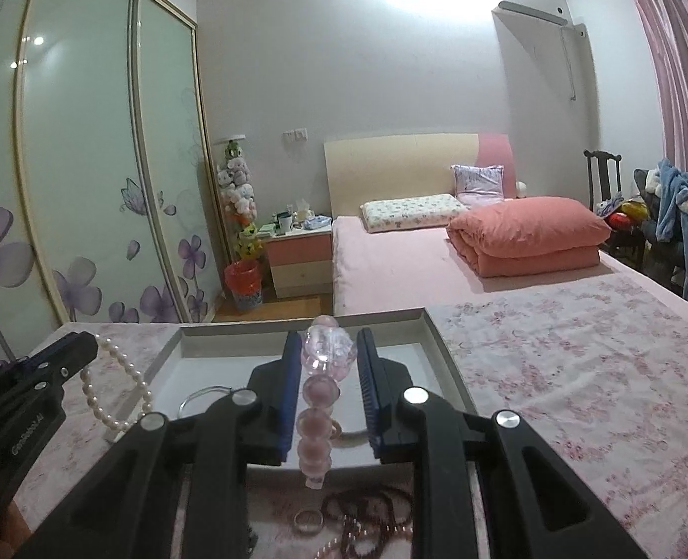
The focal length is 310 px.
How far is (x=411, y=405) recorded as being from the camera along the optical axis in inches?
2.98

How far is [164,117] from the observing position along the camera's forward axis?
141.1 cm

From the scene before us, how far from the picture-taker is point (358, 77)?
6.210 feet

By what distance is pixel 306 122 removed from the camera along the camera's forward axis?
2.016m

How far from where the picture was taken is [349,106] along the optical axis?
6.490 feet

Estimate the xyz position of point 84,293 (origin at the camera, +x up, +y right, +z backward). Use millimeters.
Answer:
(-68, -994, -863)

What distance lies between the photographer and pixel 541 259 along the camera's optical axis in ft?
3.526

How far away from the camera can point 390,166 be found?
208.8cm

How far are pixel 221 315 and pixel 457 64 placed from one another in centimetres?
261.6

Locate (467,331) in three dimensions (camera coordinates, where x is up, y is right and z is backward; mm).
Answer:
(-67, 159, -368)

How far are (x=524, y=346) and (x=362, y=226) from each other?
1724 mm

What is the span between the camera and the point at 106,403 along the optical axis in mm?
271

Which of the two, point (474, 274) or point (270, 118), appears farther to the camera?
point (270, 118)

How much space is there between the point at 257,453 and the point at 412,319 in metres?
0.325

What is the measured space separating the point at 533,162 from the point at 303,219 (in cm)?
200.3

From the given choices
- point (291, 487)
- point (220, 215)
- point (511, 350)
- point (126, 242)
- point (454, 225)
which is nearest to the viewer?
point (291, 487)

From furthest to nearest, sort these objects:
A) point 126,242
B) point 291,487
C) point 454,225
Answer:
point 454,225, point 126,242, point 291,487

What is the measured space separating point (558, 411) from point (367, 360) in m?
0.249

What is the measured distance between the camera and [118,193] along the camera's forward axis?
1094 millimetres

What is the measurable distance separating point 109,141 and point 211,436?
5.064 ft

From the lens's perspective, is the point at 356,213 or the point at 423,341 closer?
the point at 423,341

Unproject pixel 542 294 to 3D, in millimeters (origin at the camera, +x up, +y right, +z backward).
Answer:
(-28, 316, -413)

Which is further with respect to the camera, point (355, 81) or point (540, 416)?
point (355, 81)
